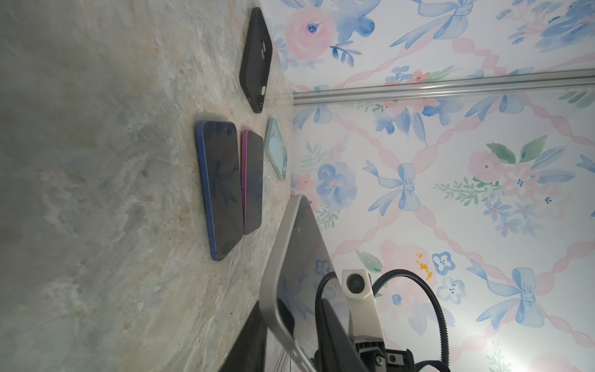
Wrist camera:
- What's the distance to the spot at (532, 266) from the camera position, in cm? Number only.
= 56.5
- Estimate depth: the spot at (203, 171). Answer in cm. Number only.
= 21.1
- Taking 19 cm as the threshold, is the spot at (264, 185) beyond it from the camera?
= Yes.
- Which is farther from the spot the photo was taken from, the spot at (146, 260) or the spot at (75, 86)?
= spot at (146, 260)
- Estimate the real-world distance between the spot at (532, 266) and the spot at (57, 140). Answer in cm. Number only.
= 92.4
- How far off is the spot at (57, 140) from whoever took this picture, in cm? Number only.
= 10.4
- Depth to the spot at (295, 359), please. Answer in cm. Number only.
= 8.5
